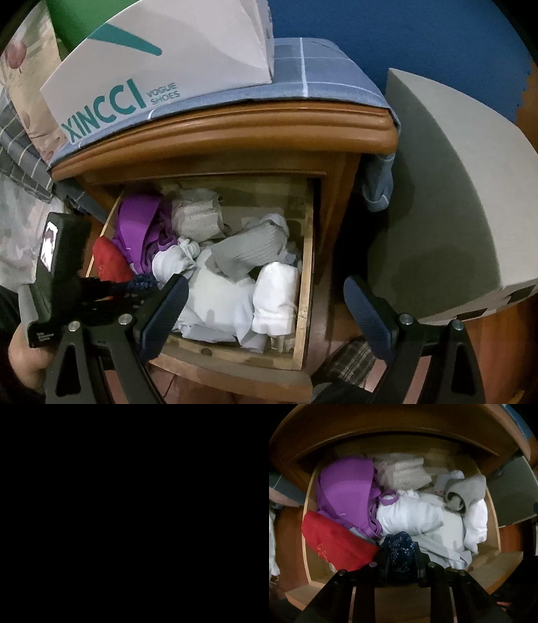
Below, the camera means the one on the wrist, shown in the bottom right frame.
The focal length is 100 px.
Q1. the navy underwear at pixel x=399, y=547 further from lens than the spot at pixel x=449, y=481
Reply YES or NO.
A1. NO.

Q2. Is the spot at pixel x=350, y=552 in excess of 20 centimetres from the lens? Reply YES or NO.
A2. NO.

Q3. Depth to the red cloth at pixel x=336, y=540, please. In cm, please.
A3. Around 10.2 centimetres.

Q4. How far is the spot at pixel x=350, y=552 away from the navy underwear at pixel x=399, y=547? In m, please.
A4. Just about 0.055 metres.

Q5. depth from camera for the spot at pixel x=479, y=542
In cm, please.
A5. The camera is 15.9 centimetres from the spot at pixel x=479, y=542.

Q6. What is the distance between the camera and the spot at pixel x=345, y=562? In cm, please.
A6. That's 9.6 centimetres.

